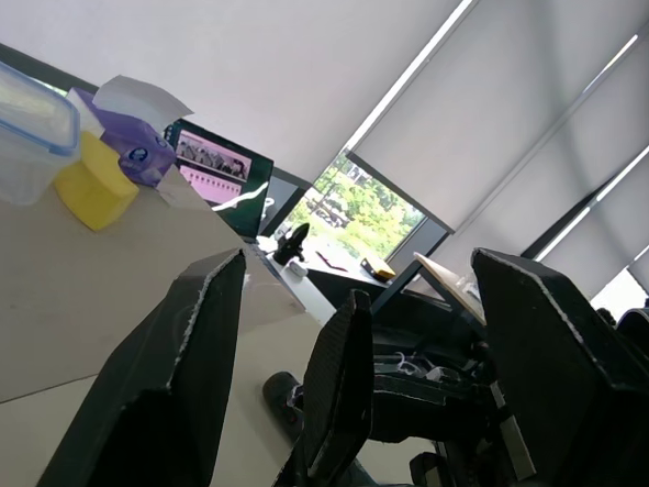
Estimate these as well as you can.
The camera sees point [510, 305] at a depth of 9cm.
Between point [323, 4] and point [203, 265], the one more in the foreground is point [203, 265].
The camera depth at point [85, 64] is 66cm.
The photo places point [75, 172] at a depth of 44cm.
The camera sees point [308, 460] at a depth of 12cm.
Seen from the camera, point [36, 4] lies at a depth of 57cm.
As the crow flies, point [308, 460] to point [510, 305] is 7cm.
